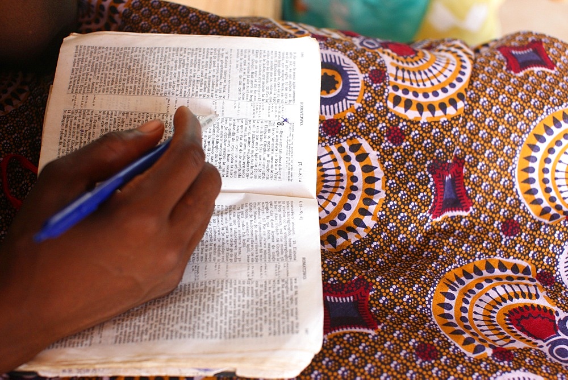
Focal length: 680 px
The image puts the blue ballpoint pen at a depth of 37.8 cm.
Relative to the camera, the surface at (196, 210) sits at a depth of 40.7 cm.
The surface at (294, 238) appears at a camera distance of 47.3 cm.
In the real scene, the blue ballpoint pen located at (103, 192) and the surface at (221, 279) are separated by 11.2 cm, point to point.
